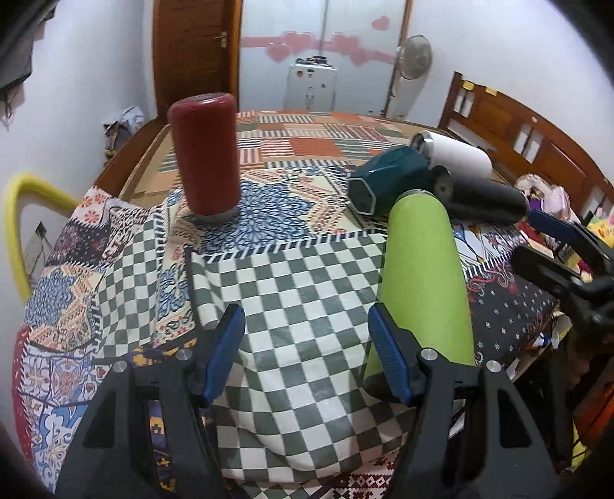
- Which is nearer to us in this shot, the spot at pixel (225, 437) or the spot at pixel (458, 368)? Use a full sentence.
- Depth-wise, of the spot at pixel (225, 437) and the spot at pixel (458, 368), the nearer is the spot at pixel (458, 368).
- What's the z-distance of the spot at pixel (134, 253) from the camera? Measure in mm. Use a full sentence.
- In camera coordinates, the spot at pixel (134, 253) has a depth of 217 mm.
- what's the real distance the spot at pixel (390, 75) to the spot at pixel (330, 270)
Measure in mm. Use a full sentence.
- The distance of the spot at pixel (390, 75) from the spot at pixel (330, 270) is about 2440 mm.
- How much distance lies between the spot at pixel (386, 93) and the spot at pixel (134, 253), point to point? Measure in mm. Reply in plain English.
- Straight-line distance, the spot at pixel (386, 93) to the spot at pixel (134, 253): 2488 mm.
- From where this photo was taken, how far away is the spot at pixel (386, 93)? Measure in mm. Use a full sentence.
- The z-distance from the camera to the spot at pixel (386, 93) is 1904 mm.
